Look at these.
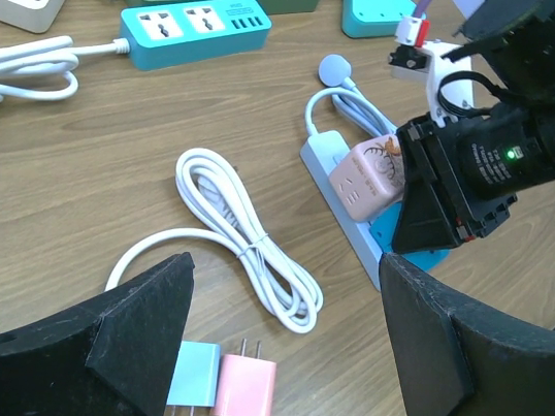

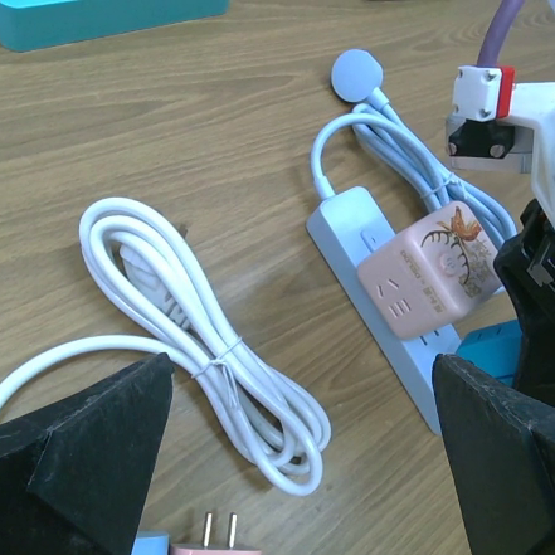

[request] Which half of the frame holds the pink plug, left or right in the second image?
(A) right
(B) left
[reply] (A)
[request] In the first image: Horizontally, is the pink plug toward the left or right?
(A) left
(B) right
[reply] (B)
